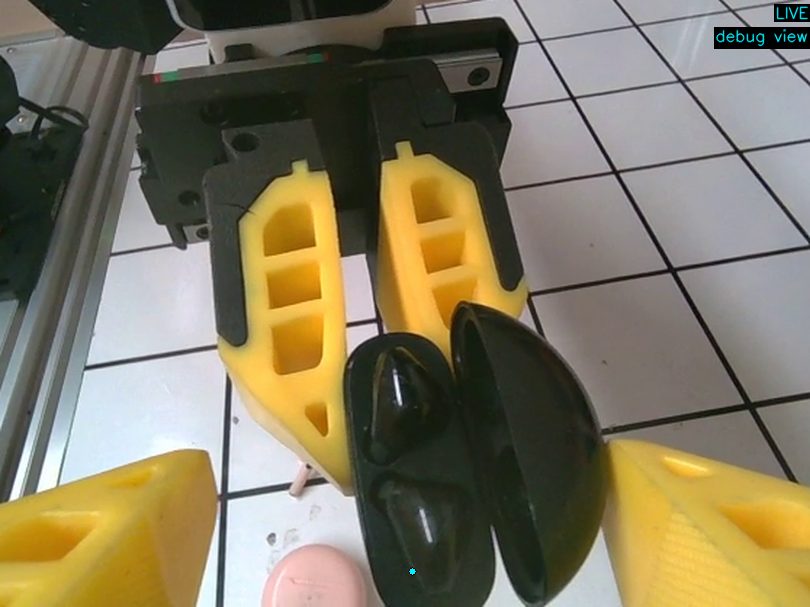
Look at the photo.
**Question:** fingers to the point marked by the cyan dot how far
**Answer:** 14 mm

